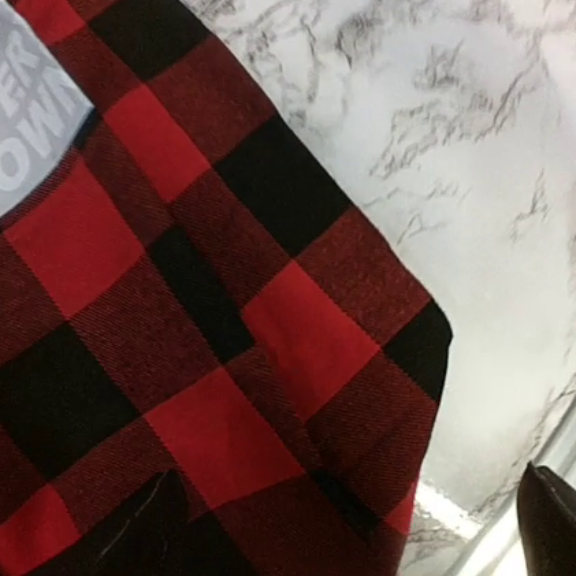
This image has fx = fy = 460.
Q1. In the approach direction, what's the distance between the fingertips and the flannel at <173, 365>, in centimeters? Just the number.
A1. 3.6

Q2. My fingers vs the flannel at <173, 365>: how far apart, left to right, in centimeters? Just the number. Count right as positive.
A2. -5.0

